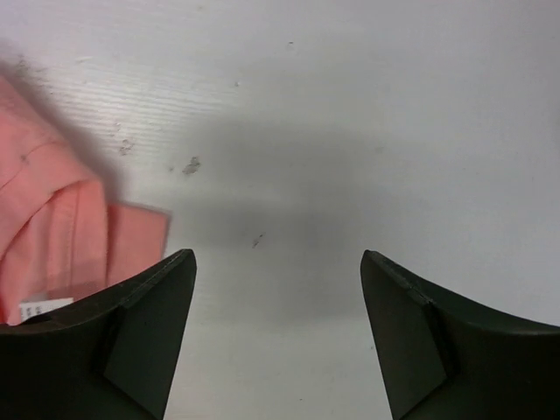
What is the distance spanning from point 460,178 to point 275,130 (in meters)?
0.135

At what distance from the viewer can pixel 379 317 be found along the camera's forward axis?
12.1cm

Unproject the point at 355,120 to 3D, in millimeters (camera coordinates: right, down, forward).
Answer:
(49, -55, 216)

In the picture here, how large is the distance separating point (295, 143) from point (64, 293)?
0.497ft

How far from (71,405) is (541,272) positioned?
320 millimetres

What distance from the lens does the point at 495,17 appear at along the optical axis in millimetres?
223

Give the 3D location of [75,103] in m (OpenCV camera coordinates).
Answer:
(-0.108, -0.056, 0.183)

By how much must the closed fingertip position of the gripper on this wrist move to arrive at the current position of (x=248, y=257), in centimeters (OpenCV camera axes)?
(-1.8, 1.0, 6.9)

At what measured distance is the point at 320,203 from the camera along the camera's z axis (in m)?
0.221

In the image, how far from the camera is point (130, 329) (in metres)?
0.086

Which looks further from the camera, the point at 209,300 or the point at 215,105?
the point at 209,300

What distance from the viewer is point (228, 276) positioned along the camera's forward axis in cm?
21.7

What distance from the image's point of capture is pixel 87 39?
17.9cm

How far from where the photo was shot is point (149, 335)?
3.85 inches

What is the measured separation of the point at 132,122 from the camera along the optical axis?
0.624ft

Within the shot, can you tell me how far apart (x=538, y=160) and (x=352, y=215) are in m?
0.149

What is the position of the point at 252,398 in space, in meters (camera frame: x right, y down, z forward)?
(-0.017, 0.131, 0.237)

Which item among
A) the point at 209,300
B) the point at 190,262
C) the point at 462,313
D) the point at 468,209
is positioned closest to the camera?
the point at 462,313

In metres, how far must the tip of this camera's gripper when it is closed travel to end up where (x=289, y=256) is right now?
0.075

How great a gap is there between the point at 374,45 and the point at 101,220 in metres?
0.188

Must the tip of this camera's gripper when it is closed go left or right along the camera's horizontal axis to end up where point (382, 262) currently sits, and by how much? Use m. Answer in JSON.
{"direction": "right", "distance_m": 0.037}

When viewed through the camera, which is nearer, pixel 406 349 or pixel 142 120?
pixel 406 349

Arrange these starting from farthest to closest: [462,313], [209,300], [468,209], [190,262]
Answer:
1. [468,209]
2. [209,300]
3. [190,262]
4. [462,313]

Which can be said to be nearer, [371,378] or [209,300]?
[209,300]

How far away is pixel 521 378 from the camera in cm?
5.2

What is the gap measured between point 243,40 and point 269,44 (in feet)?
0.048

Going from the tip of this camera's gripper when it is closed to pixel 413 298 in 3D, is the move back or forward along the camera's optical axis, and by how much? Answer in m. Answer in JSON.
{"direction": "back", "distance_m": 0.060}
